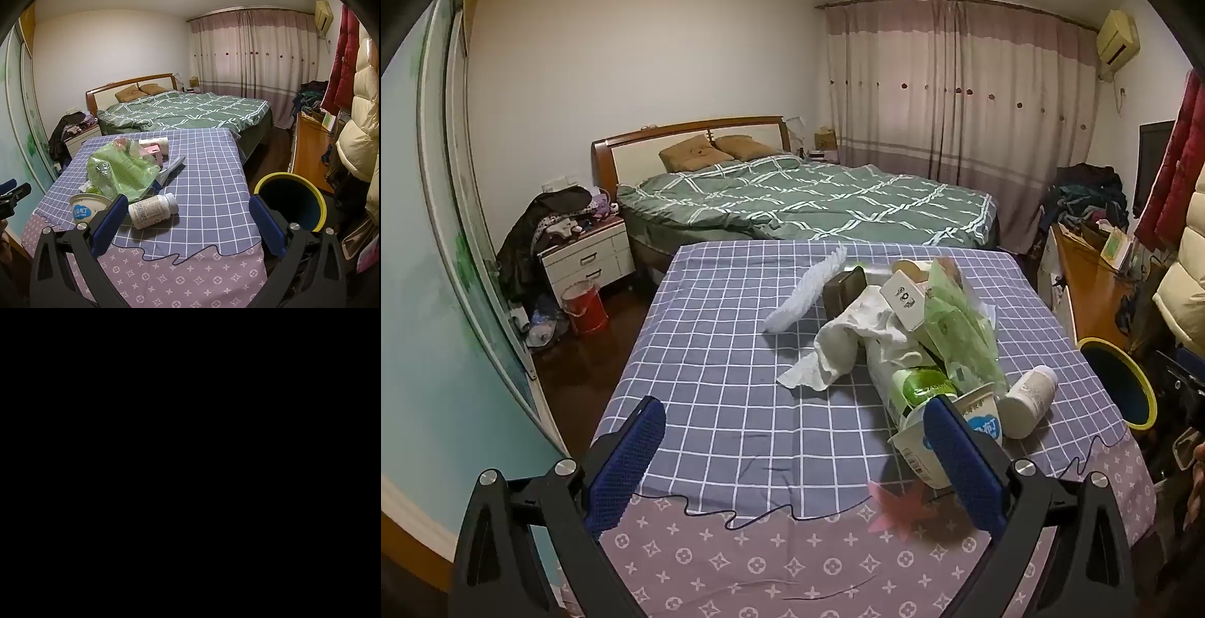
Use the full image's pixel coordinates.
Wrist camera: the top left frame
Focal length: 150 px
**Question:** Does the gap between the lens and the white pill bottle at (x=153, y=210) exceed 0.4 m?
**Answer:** No.

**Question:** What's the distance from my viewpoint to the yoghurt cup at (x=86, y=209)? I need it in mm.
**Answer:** Around 181 mm.

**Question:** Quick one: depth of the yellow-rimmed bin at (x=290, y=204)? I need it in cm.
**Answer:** Around 37.7 cm.

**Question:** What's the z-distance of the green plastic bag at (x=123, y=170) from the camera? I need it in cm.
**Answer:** Around 26.7 cm.

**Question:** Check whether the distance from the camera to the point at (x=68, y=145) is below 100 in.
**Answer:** Yes.

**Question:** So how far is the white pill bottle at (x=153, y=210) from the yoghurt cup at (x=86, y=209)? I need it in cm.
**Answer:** Around 11.3 cm.

